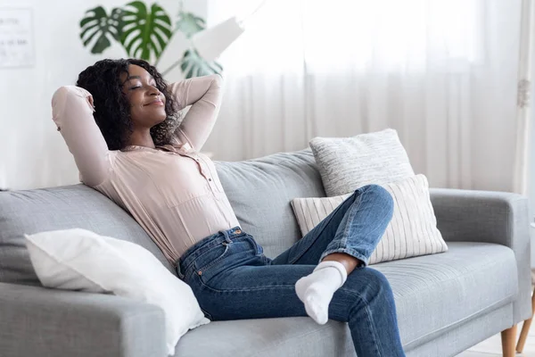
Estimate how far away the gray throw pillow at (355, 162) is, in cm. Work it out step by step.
Edge pixels: (318, 170), (405, 150)
Real span ≈ 33.0 cm
Span in the image = √((405 - 318)² + (170 - 150)²) = 89 px
Focal length ≈ 810 px
Depth = focal length × real span / span in the image = 810 × 33.0 / 89 = 300.3 cm
